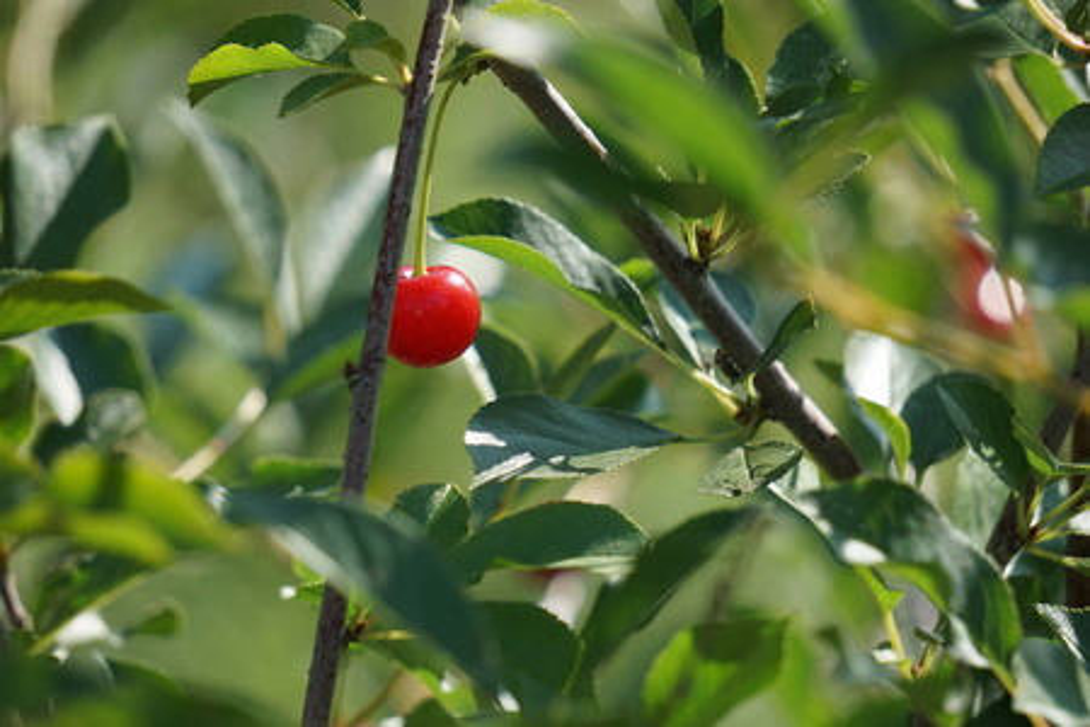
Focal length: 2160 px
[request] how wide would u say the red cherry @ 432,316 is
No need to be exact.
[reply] 2 cm.
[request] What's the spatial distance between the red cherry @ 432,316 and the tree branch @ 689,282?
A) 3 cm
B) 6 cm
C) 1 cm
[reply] B
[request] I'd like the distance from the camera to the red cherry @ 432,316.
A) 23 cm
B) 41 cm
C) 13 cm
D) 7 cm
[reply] B
